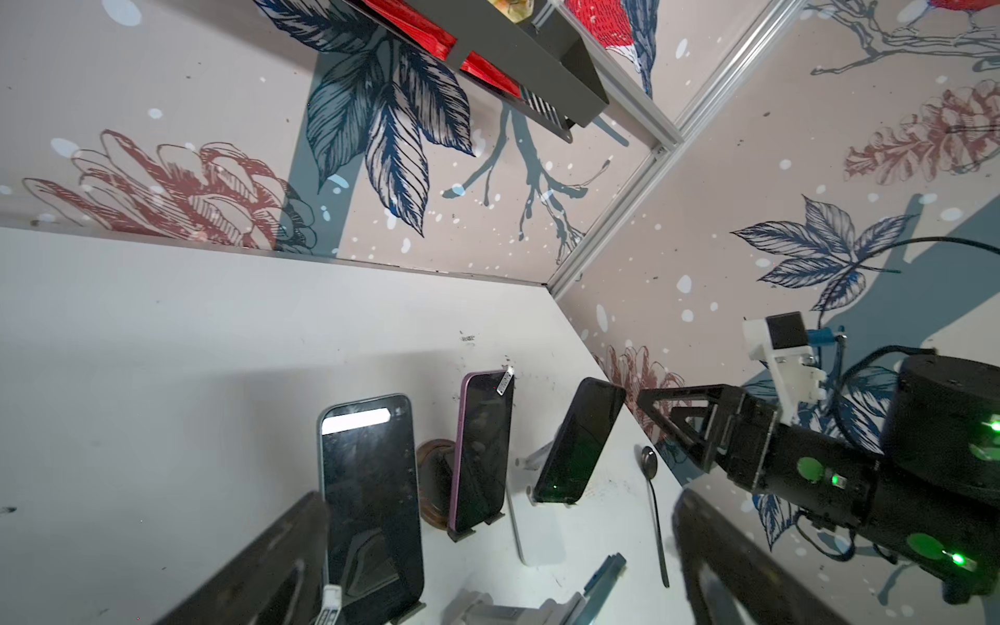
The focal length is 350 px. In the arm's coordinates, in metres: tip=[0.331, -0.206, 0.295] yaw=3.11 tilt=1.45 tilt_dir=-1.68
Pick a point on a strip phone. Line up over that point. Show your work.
Strip phone: pixel (373, 503)
Spot straight below the gripper: below the image
Error right in the image ≈ 0.009 m
Error up in the image ≈ 0.084 m
Image right, in the arm's axes = (cos(yaw), sin(yaw)) = (cos(3.11), sin(3.11)) = (-1.000, 0.032)
Image up, in the arm's axes = (-sin(yaw), cos(yaw)) = (-0.032, -1.000)
Move = error right × image right + error up × image up = 0.009 × (-1.000, 0.032) + 0.084 × (-0.032, -1.000) = (-0.012, -0.084) m
Goal = tip + move = (0.331, -0.206) + (-0.012, -0.084) = (0.319, -0.290) m
Length of the move = √((-0.012)² + (-0.084)²) = 0.085 m
Already lined up (within 0.02 m)? 0.085 ≥ 0.02, so no
